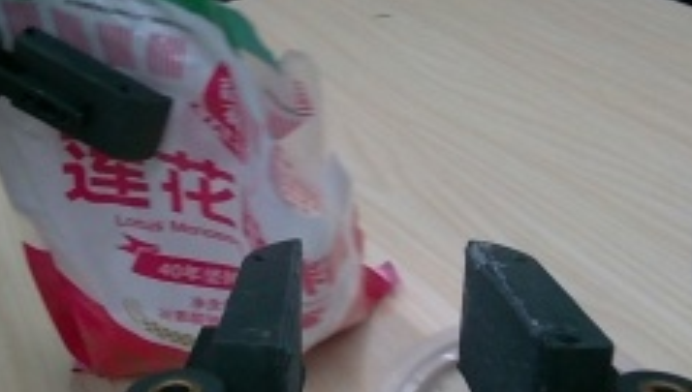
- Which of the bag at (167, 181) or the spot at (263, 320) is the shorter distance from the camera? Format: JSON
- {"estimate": "spot at (263, 320)"}
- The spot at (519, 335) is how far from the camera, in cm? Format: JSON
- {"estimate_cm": 7.9}
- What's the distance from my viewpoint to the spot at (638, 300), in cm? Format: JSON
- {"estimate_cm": 29.5}
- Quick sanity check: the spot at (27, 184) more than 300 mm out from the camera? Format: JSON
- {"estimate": false}
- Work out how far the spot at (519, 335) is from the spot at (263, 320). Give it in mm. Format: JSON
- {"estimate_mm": 32}
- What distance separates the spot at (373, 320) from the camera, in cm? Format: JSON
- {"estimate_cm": 28.7}
